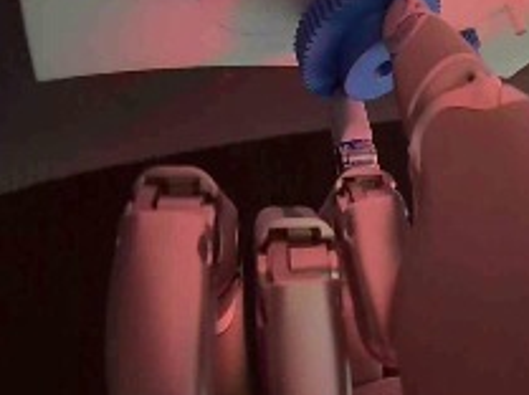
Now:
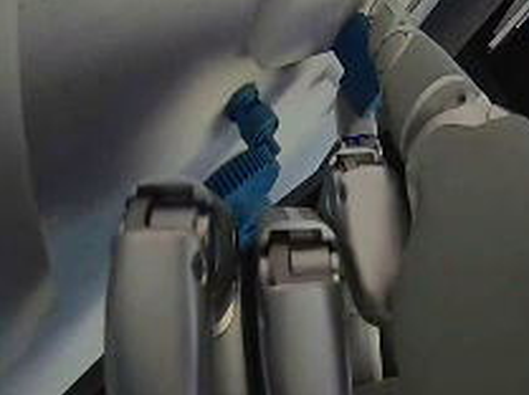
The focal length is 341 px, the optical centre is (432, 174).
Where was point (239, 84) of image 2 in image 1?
out of view
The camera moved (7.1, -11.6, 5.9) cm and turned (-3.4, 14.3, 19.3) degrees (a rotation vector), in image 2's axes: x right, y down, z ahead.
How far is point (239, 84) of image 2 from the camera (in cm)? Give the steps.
Match in image 1: out of view, so can't triangulate
Estimated depth ≈ 10.3 cm
